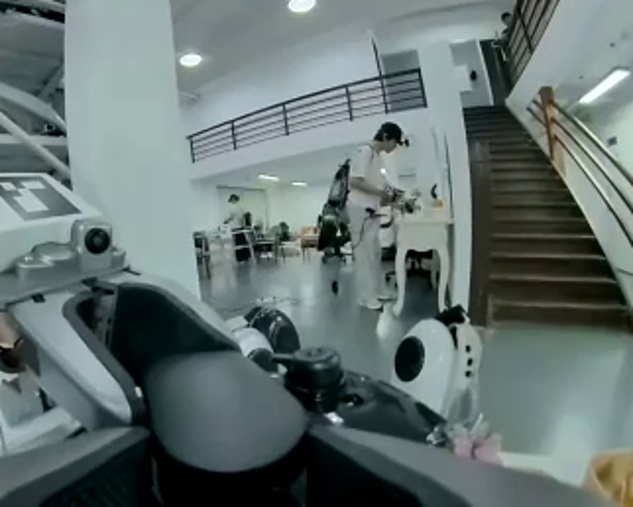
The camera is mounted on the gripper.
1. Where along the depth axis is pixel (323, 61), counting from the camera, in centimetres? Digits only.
606.8
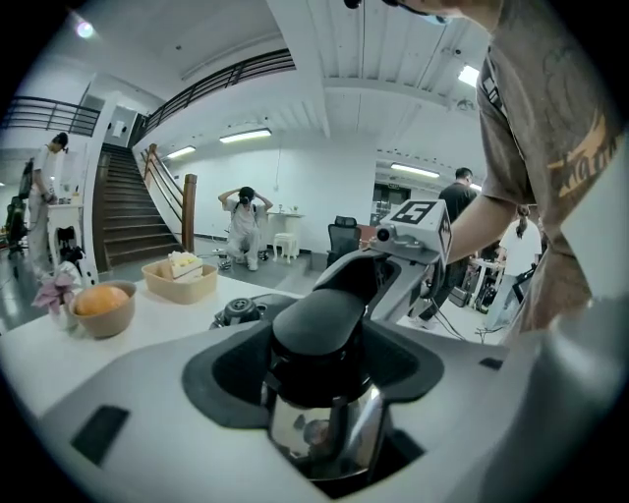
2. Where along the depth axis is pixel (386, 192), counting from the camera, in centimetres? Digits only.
479.9
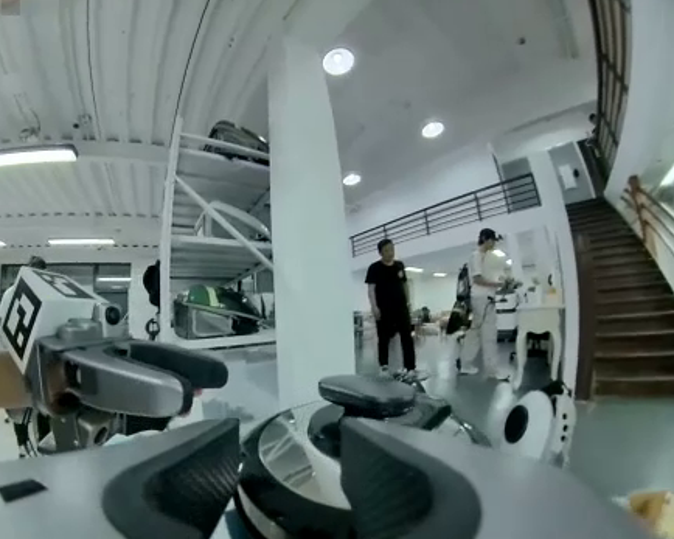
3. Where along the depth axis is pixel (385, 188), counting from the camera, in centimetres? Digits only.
758.7
